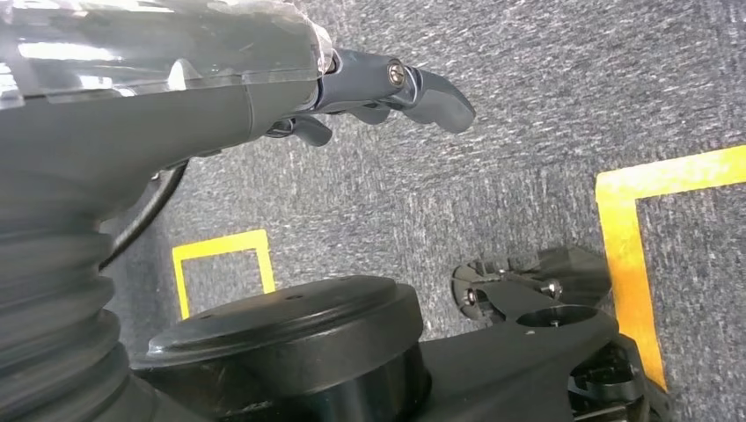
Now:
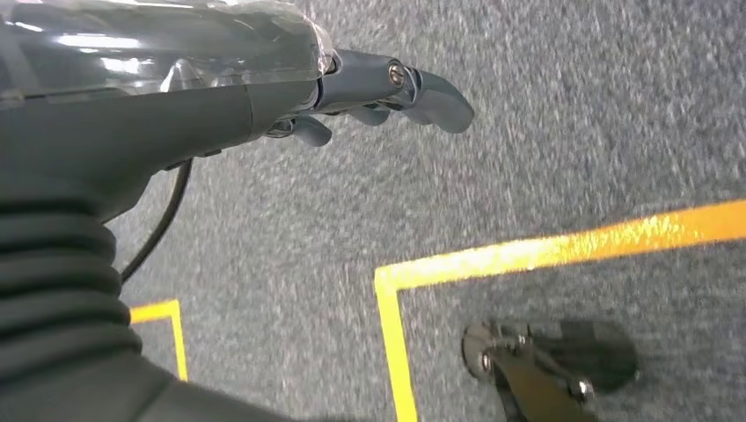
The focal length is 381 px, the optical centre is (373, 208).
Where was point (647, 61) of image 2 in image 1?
out of view
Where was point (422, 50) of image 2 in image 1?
out of view
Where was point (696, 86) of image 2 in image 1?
out of view
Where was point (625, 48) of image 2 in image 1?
out of view
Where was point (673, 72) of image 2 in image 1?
out of view
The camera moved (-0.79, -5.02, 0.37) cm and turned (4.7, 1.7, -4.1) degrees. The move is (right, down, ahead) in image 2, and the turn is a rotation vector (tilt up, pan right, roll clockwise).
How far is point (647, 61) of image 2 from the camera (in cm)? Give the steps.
Match in image 1: out of view, so can't triangulate
Estimated depth: about 25.2 cm
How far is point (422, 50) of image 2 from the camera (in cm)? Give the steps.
Match in image 1: out of view, so can't triangulate
Estimated depth: about 33.8 cm
